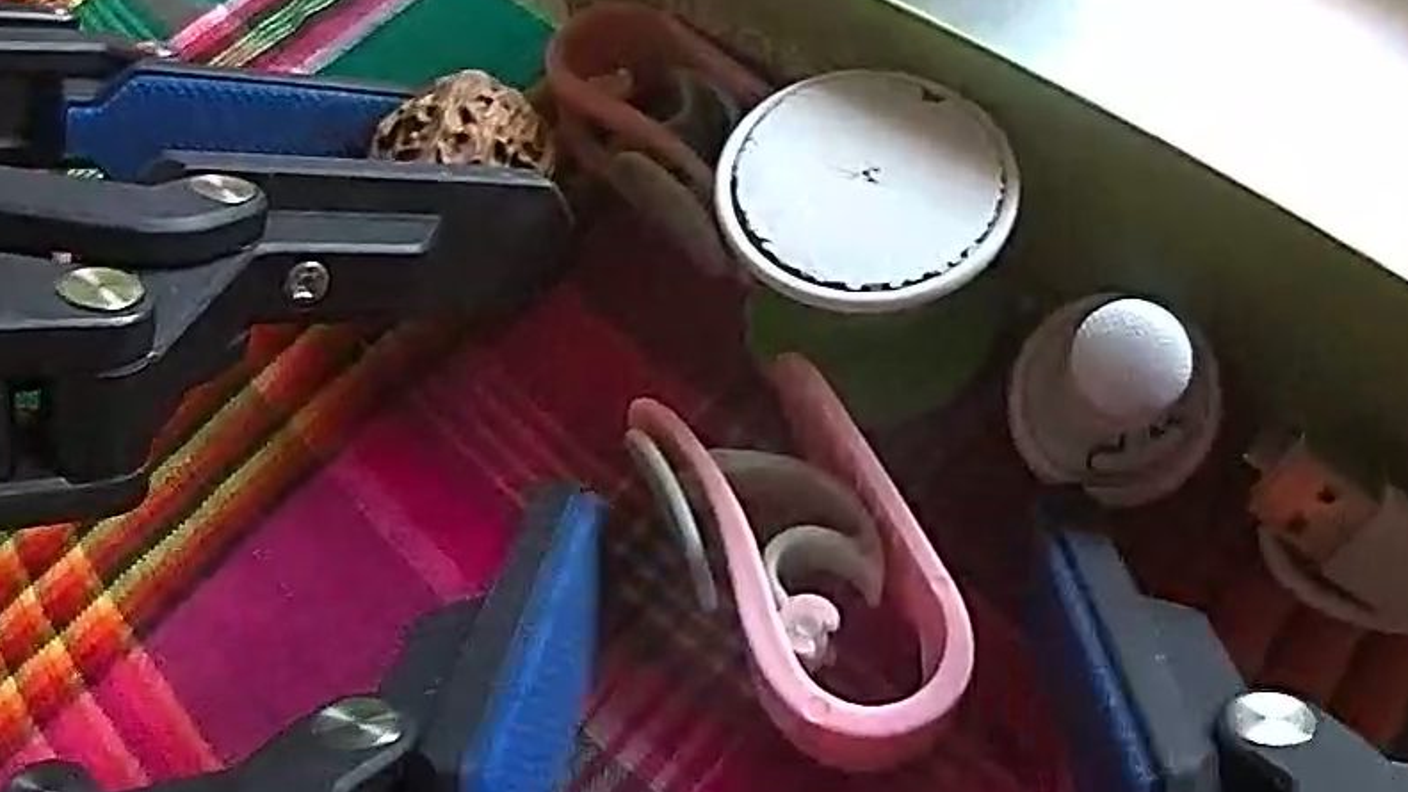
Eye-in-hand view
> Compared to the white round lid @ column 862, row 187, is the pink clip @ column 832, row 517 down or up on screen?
down
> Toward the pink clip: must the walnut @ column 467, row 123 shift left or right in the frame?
right
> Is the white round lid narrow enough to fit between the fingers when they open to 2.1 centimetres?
No
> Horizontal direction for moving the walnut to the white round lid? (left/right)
right
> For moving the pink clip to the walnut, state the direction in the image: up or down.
up
